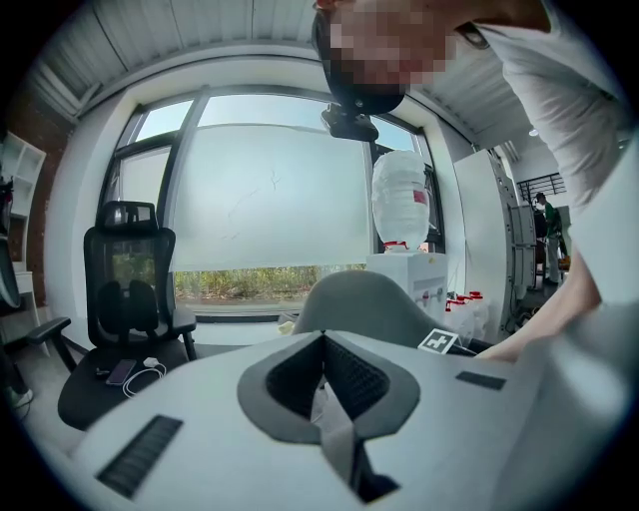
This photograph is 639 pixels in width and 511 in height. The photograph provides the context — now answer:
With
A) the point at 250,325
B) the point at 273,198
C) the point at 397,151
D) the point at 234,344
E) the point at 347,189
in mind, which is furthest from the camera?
the point at 347,189

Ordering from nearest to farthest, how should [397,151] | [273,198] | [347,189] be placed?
1. [397,151]
2. [273,198]
3. [347,189]

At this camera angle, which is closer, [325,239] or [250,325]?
[250,325]

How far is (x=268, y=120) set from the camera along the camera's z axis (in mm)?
1019

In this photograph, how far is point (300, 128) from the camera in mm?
1087

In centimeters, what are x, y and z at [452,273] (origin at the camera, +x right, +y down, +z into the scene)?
(141.3, 19.4, 129.4)

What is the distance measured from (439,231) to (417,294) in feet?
4.508

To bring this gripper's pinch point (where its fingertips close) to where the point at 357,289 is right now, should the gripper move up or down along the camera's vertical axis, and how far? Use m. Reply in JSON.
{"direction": "down", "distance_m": 0.036}

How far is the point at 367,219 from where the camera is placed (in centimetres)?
123.8

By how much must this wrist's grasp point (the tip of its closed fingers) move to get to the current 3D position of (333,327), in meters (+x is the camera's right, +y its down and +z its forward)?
(0.024, 0.116, 0.221)

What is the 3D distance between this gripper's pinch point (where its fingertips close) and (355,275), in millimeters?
301

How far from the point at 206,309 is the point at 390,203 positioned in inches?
53.91

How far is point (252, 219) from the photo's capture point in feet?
3.316

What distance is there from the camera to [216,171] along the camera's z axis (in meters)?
0.932

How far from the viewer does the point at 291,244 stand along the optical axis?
1081 millimetres

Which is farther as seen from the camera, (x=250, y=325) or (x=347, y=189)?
(x=347, y=189)

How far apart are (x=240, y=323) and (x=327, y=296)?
878 millimetres

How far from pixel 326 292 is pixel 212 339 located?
806mm

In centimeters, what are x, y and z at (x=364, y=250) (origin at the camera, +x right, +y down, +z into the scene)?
(37.6, -4.9, 123.1)

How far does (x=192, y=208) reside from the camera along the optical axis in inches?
35.22

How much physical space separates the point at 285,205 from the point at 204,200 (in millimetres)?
619

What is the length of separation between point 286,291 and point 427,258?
3.065 ft

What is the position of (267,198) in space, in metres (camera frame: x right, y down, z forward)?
(-0.391, -0.426, 1.035)

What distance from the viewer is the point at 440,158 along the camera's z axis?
1.281 metres

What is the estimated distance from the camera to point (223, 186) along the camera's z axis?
95.2 cm

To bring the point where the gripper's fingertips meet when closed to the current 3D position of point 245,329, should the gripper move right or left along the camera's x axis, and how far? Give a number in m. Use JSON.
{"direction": "left", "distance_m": 0.486}

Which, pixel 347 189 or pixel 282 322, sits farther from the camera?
pixel 347 189
